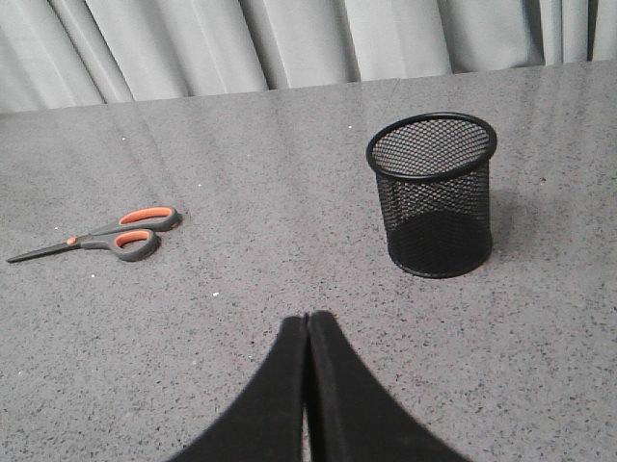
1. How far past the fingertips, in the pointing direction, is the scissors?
37.5 cm
